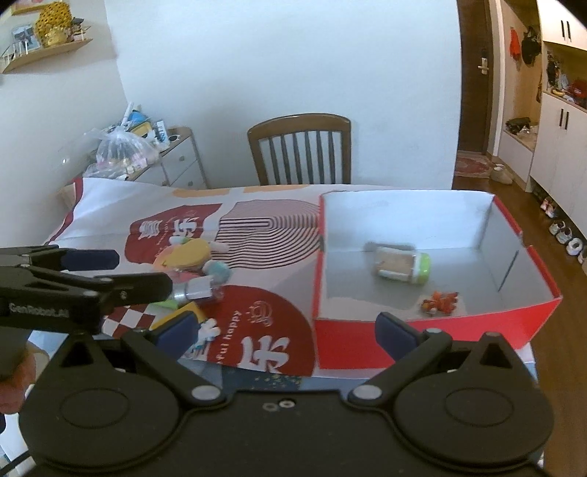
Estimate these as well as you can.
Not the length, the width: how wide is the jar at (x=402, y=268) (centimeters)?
Close to 4.3 centimeters.

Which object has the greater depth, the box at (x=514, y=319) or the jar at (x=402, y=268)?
The jar.

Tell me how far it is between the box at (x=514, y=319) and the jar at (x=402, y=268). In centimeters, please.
Roughly 17.2 centimeters.

